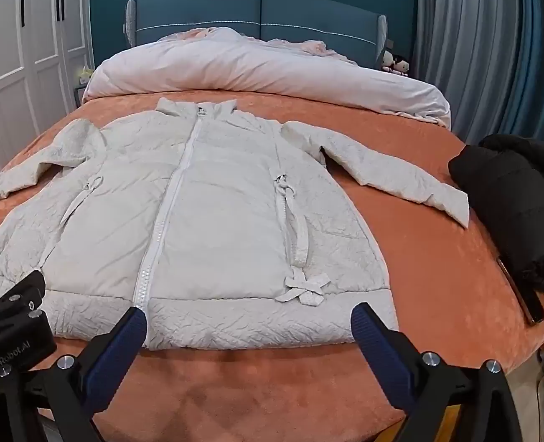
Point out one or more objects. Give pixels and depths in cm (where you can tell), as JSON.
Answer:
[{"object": "folded pink duvet", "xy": [267, 72], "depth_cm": 84.7}, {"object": "black jacket", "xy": [523, 208]}, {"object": "dark phone", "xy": [523, 295]}]

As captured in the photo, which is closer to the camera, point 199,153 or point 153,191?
point 153,191

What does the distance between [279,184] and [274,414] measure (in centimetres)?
29.8

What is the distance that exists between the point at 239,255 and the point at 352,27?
1.944m

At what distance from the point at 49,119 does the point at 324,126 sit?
69.51 inches

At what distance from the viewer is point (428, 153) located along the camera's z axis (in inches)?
26.62

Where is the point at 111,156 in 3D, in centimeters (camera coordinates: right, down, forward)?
(-31.7, -13.3, 42.6)

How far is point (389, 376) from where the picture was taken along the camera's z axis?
7.3 centimetres

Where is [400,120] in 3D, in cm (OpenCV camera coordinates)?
(53.6, -41.5, 90.0)

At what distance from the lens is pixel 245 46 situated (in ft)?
2.802

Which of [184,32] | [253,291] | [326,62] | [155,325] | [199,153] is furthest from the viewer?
[184,32]

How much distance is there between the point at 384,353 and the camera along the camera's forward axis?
8.0 centimetres

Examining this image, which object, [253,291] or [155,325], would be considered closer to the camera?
[155,325]

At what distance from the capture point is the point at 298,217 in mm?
322

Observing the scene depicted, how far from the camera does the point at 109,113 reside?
70.3cm

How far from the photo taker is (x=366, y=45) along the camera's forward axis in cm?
146.8

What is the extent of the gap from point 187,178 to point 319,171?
0.212 metres

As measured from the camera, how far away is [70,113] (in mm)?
731
